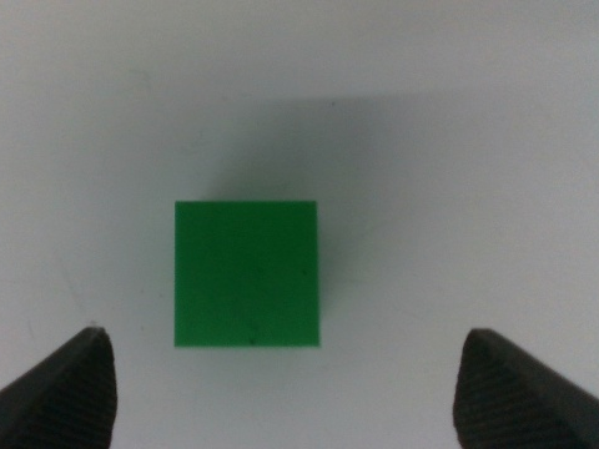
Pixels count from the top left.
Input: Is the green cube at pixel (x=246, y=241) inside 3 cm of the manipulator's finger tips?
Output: No
